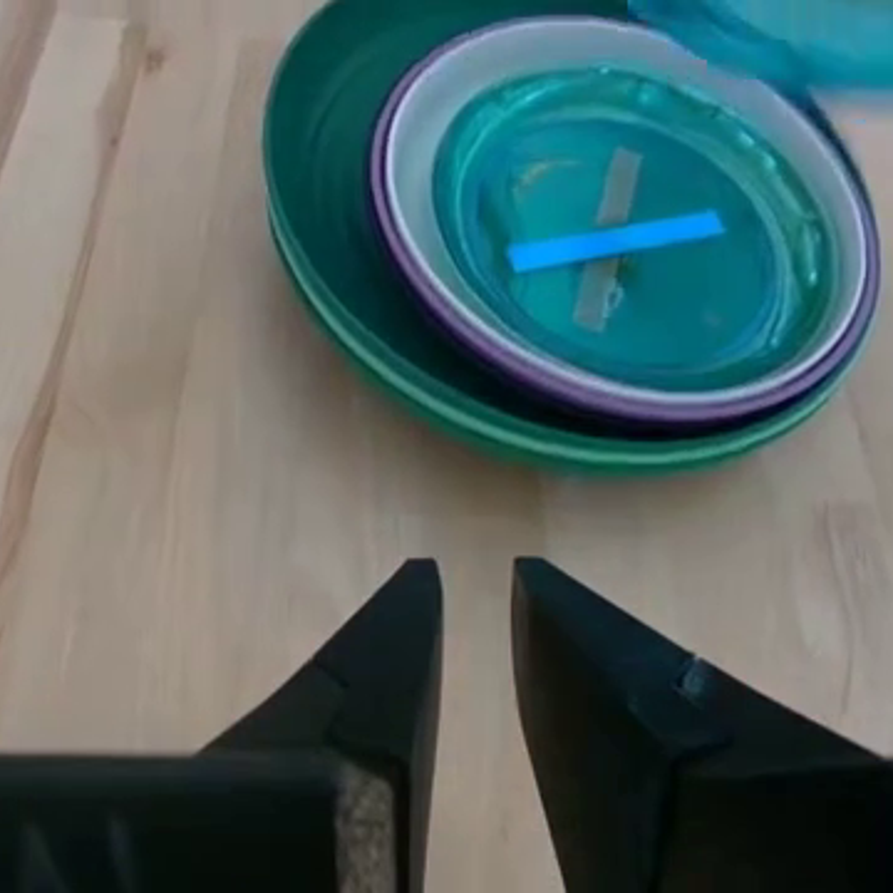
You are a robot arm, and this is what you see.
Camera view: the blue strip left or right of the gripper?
Right, no doubt.
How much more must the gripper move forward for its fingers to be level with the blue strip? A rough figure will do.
224 millimetres ahead.
